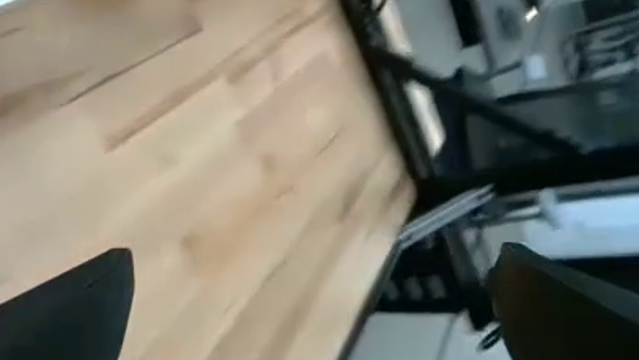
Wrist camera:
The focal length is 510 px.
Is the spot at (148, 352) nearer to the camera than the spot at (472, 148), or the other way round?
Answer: spot at (148, 352)
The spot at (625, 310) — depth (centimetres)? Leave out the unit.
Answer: 7.9
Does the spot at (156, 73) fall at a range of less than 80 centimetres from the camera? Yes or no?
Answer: yes
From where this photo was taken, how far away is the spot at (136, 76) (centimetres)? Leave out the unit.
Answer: 38.5
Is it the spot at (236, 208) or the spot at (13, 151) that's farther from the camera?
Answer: spot at (236, 208)
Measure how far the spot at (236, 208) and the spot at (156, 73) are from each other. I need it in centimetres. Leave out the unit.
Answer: 13.8
